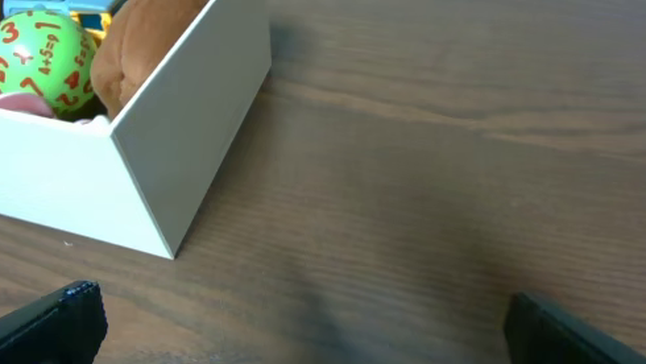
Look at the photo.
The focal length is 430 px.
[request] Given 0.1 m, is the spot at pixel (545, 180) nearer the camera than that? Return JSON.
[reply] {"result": false}
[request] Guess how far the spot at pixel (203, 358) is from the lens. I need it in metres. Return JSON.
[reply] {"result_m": 0.208}
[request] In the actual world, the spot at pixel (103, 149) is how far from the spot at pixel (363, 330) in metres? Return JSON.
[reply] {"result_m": 0.149}
